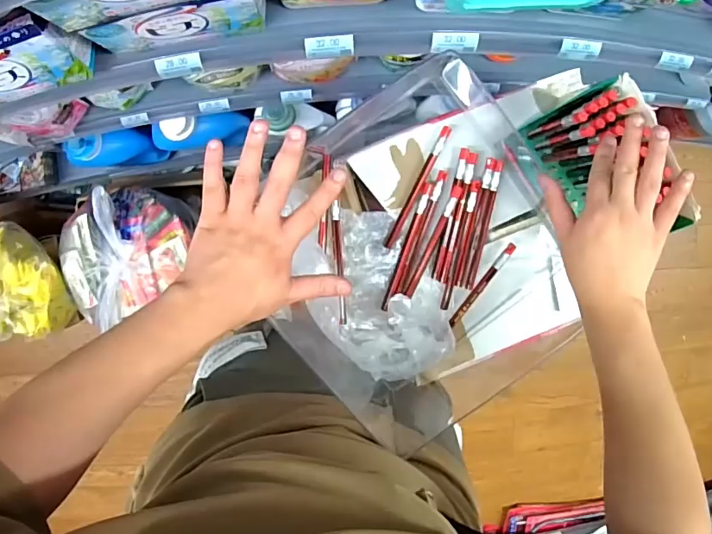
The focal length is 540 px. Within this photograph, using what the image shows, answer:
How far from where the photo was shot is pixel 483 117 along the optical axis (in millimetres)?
586

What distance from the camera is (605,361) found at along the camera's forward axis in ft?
1.308

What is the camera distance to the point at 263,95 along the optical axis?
2.557ft

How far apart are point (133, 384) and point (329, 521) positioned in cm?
17.2

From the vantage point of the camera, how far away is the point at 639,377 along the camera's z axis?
37.5 cm

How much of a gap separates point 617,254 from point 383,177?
0.280m

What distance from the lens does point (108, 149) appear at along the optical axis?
89.7 cm

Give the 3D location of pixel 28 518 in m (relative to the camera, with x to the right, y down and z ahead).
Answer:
(-0.222, 0.159, 0.276)

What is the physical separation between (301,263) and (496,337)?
26.4 cm

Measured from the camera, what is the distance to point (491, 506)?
4.910 feet

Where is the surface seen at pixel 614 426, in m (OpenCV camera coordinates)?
(0.207, 0.125, 0.378)

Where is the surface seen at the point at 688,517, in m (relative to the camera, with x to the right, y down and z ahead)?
(0.246, 0.180, 0.306)

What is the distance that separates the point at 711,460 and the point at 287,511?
184.9cm

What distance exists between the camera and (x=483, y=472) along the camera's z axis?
1486 millimetres

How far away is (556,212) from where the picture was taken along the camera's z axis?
0.457 metres

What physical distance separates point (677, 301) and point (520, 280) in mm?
1142

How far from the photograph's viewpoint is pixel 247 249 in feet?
1.391
